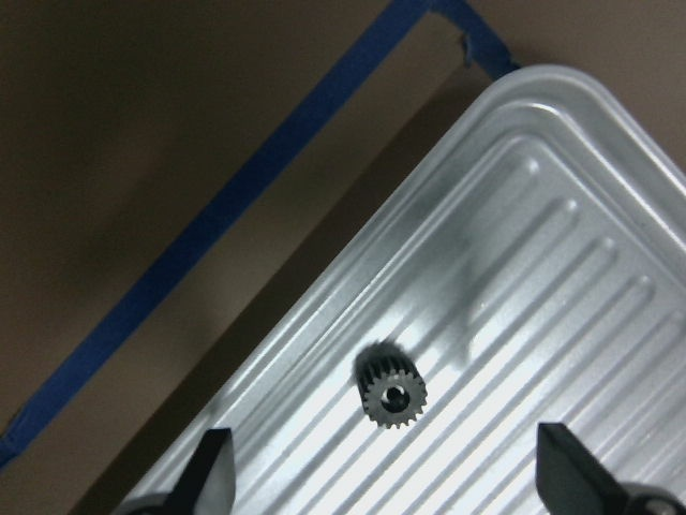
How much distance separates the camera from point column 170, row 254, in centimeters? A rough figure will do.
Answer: About 16 centimeters.
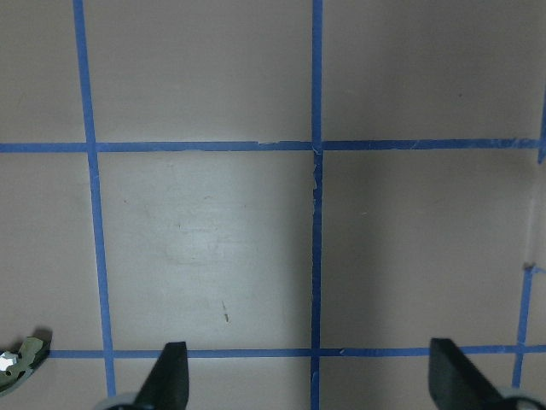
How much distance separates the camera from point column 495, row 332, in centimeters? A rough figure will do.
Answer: About 46 centimeters.
